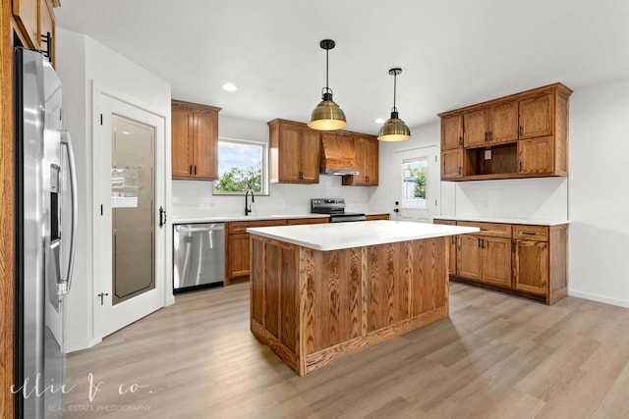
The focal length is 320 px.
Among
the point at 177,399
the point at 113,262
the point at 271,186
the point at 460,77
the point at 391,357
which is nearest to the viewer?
the point at 177,399

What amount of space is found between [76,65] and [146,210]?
138 centimetres

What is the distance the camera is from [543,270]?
3541 mm

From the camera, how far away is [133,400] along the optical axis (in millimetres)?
1847

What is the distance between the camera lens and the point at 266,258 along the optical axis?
255 centimetres

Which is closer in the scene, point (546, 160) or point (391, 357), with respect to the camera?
point (391, 357)

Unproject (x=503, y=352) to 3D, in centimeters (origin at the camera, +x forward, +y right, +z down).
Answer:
(242, 145, 110)

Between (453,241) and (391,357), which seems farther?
(453,241)

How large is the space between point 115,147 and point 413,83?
3.14 m

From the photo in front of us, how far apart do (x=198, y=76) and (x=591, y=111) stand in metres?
4.51

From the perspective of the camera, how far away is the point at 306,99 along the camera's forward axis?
4.14 m

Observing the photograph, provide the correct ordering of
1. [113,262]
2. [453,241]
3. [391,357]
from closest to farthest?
[391,357]
[113,262]
[453,241]

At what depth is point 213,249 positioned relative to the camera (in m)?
4.18

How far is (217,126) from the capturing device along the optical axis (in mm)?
4555

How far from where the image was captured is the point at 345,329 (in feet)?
7.81

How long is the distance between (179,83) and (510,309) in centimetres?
444

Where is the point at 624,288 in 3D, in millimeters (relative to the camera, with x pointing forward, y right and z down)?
(3469, 3408, 864)

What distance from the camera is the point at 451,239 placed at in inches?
176

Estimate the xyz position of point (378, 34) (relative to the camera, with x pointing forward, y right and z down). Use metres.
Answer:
(2.53, 0.52, -1.40)

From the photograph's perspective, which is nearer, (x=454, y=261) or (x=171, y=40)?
(x=171, y=40)

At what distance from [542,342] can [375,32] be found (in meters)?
2.85

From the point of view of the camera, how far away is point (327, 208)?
587cm

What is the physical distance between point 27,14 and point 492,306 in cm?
431
